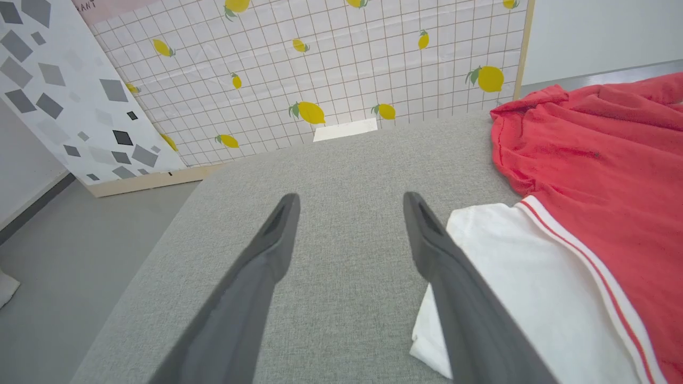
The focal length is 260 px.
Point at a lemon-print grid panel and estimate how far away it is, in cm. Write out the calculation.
Location: (342, 70)
Edges: (128, 82), (516, 82)
Apparent size = 516 - 128 = 388 px
Real size ≈ 126.8 cm
Distance = focal length · real size / apparent size = 260 · 126.8 / 388 = 85.0 cm
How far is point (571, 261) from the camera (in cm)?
17.7
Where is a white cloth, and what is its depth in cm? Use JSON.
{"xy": [513, 277], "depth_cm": 17.9}
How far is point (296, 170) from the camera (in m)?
0.356
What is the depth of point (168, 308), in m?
0.237
